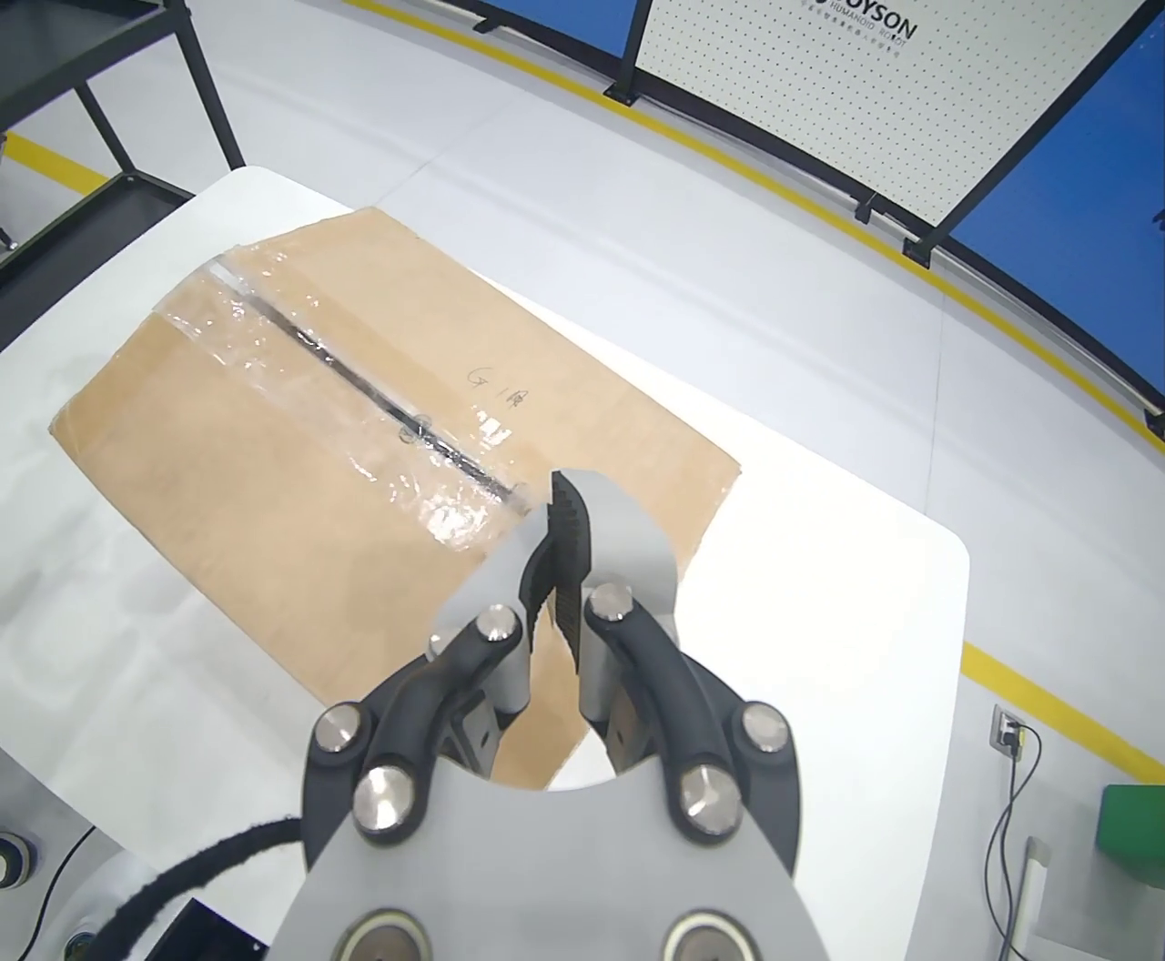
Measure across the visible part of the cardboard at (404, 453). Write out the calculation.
Physical size ≈ 23.0 cm
Edge pixels: (242, 629), (532, 316)
Size in the image = sqrt((532 - 242)^2 + (629 - 316)^2) = 427 px
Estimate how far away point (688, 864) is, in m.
0.05
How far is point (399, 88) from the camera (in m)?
1.59
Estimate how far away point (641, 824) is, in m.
0.06
